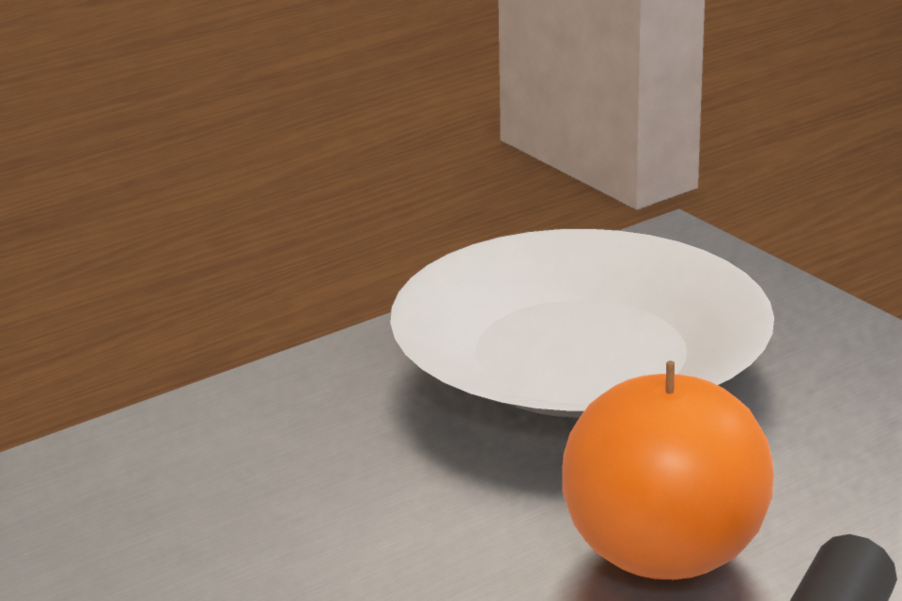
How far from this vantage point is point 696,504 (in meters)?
0.598

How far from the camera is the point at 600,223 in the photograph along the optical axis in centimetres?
296.0

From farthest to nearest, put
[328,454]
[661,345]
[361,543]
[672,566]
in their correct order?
1. [661,345]
2. [328,454]
3. [361,543]
4. [672,566]

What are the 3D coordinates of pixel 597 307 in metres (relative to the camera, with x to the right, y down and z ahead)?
(0.056, 0.003, 0.783)

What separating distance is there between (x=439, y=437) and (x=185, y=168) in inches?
98.58

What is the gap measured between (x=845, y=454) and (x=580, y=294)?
0.139 metres

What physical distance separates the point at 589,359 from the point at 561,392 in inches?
1.05

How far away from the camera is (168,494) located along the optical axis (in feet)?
2.237

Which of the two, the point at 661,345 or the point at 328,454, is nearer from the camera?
the point at 328,454

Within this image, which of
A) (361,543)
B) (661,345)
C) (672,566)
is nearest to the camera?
(672,566)

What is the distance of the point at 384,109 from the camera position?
3359 millimetres

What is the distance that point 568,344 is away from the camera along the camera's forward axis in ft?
2.487

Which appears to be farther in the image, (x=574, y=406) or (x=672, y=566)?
(x=574, y=406)

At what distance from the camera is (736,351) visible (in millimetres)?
727

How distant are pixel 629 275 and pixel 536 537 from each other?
0.548 feet

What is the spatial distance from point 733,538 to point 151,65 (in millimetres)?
3055

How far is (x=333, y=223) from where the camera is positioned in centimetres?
298.2

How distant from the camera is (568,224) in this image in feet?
9.701

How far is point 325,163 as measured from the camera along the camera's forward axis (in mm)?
3170

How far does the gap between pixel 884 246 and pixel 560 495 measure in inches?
89.50

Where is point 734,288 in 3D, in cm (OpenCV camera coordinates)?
(10.7, -0.4, 76.6)

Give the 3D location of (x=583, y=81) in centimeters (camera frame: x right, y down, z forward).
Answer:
(19.6, -32.3, 299.9)
